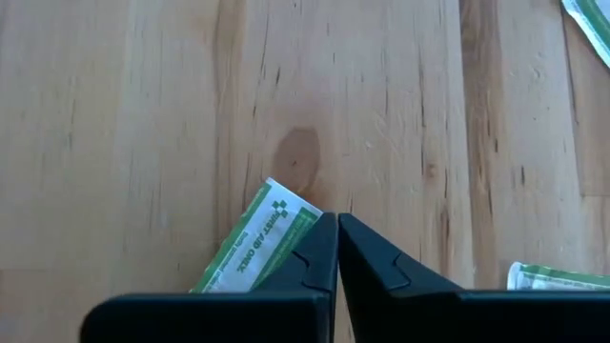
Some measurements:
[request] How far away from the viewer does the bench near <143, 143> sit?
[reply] Estimated at 100 mm.
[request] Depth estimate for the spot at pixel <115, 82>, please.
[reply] Somewhere near 101 mm.
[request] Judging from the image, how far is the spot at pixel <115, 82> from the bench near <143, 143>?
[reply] Around 22 mm.
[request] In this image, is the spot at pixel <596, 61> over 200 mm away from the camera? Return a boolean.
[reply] False
